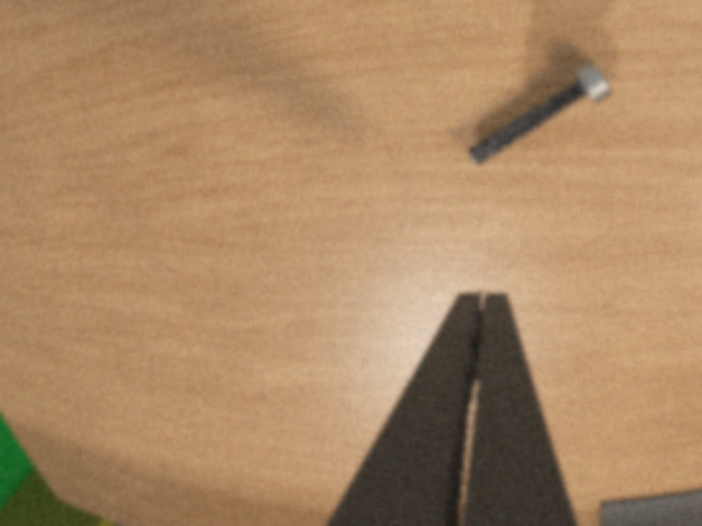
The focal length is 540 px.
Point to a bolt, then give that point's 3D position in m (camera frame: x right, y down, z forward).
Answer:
(543, 113), at (0.062, -0.049, 0.163)

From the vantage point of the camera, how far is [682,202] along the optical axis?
171 mm

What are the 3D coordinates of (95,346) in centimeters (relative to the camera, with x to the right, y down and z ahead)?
(-16.7, 5.9, 32.5)

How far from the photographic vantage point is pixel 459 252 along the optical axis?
0.688 feet

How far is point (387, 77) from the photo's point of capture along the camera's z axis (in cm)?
18.6

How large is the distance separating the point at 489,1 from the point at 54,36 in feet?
0.699

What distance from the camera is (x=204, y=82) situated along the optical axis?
212mm

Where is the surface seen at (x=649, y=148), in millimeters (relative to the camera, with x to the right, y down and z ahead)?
(105, -39, 166)

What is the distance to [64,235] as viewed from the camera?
0.942 feet

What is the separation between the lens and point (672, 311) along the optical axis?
193 mm

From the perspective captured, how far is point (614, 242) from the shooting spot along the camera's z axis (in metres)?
0.187

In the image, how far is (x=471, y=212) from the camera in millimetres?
200
